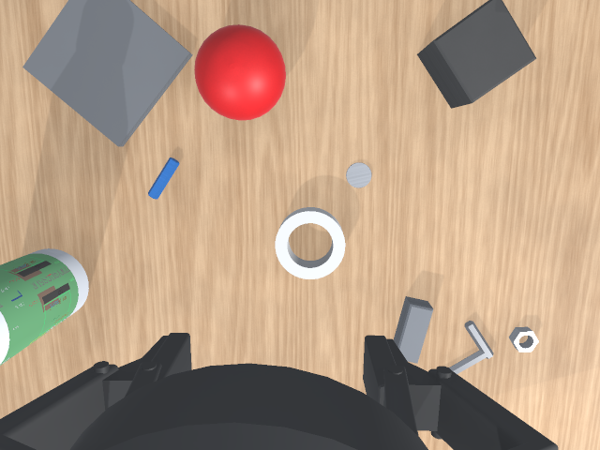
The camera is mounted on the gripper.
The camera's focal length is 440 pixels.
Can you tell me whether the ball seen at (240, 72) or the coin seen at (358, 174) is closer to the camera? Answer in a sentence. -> Of the ball seen at (240, 72) and the coin seen at (358, 174), the lower depth value goes to the ball.
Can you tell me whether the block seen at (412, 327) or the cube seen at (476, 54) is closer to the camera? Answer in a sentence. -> Of the block seen at (412, 327) and the cube seen at (476, 54), the lower depth value goes to the cube.
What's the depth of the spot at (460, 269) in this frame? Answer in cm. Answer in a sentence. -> In camera coordinates, the spot at (460, 269) has a depth of 32.2 cm.
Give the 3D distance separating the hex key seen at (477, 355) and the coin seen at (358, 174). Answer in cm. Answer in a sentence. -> From the hex key seen at (477, 355) to the coin seen at (358, 174) it is 16.4 cm.
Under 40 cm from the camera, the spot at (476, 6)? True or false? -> True.
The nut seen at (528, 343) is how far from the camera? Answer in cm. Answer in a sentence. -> The depth of the nut seen at (528, 343) is 32.7 cm.
